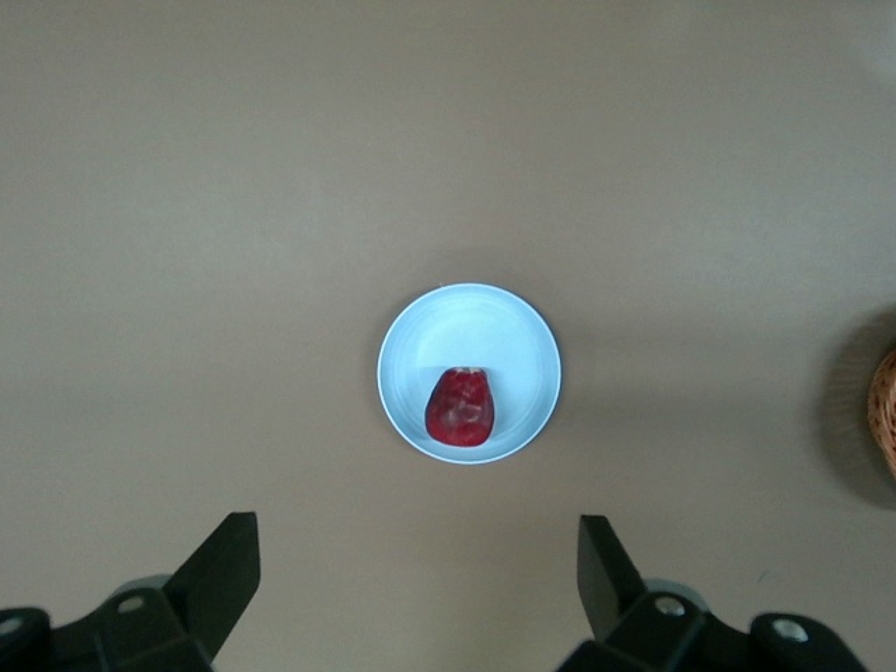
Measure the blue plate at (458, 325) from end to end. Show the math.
Real span ≈ 19.9 cm
Endpoints: (378, 374), (560, 374)
Apparent span = 560 - 378 = 182 px
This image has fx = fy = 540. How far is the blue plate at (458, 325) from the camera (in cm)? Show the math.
Depth = focal length × real span / apparent span = 540 × 19.9 / 182 = 59.0 cm
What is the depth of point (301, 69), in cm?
57.7
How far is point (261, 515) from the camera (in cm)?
63.8
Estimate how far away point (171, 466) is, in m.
0.631
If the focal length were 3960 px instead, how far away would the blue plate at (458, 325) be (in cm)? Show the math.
Depth = focal length × real span / apparent span = 3960 × 19.9 / 182 = 433.0 cm
